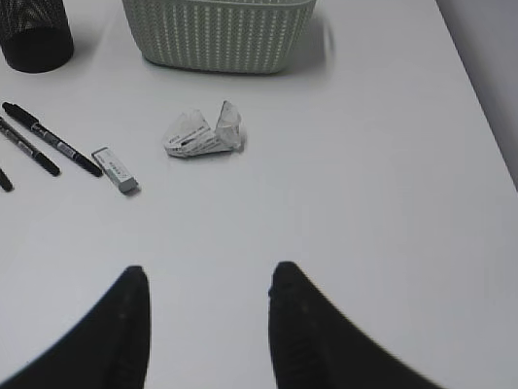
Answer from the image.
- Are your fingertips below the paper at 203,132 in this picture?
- Yes.
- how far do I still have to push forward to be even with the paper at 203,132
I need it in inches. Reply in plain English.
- In the gripper's forward direction, the gap from the tips to the paper at 203,132 measures 12.5 inches.
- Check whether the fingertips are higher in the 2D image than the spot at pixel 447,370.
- Yes.
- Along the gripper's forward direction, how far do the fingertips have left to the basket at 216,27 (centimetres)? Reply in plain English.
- Measured along the approach axis, the fingertips are short of the basket at 216,27 by 38.7 centimetres.
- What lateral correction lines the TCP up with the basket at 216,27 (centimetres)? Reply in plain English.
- The TCP must translate sideways to align with the basket at 216,27, by 1.0 centimetres right.
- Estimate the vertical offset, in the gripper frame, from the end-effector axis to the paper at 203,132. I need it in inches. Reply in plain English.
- The gripper's vertical error to the paper at 203,132, expressed in its own frame, is 1.8 inches down.
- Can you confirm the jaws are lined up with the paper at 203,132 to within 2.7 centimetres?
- No
